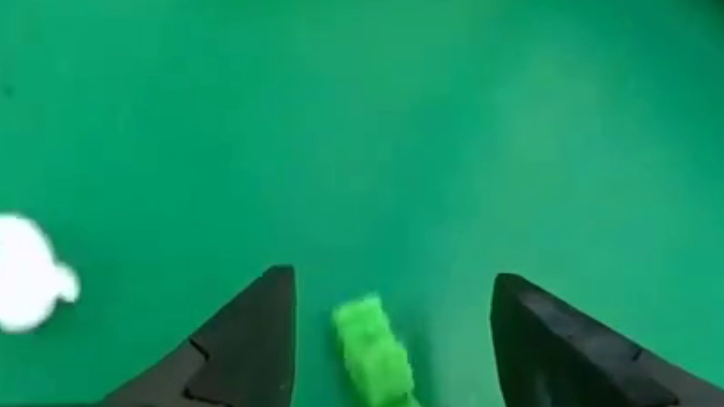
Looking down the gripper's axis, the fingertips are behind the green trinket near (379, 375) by 1.8 centimeters.
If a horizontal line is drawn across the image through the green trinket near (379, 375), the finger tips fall above it.
